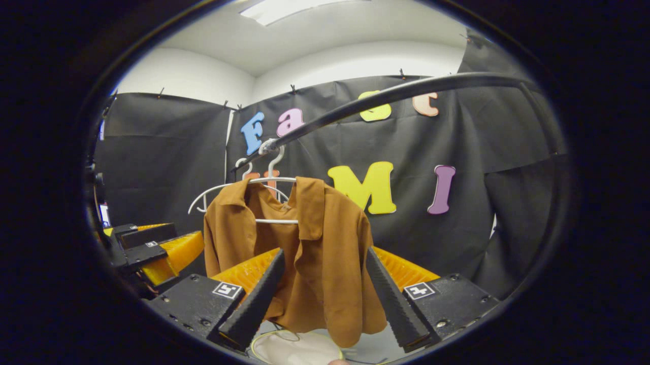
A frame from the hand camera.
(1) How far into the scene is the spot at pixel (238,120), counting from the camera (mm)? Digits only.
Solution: 1203
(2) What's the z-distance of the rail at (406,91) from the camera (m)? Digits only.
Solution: 0.130
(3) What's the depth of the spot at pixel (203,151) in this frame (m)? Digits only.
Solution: 0.936
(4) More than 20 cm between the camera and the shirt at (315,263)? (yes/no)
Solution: Yes
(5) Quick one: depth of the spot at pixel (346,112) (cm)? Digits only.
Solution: 19.4
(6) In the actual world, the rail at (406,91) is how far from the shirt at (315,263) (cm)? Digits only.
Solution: 38.0
